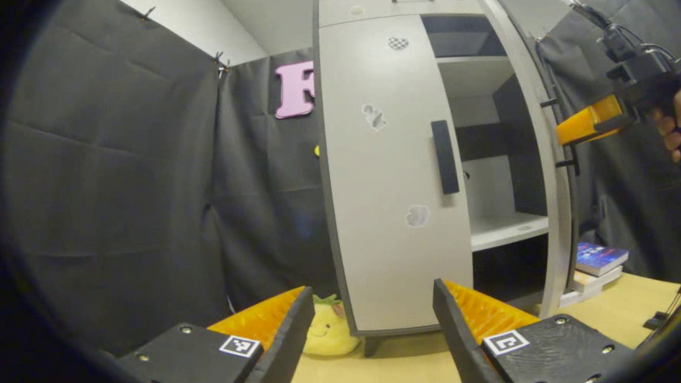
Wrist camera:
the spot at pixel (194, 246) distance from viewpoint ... 89 cm
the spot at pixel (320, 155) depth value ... 50 cm
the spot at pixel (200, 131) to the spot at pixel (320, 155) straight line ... 84 cm
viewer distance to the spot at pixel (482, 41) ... 55 cm
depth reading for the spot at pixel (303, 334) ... 12 cm
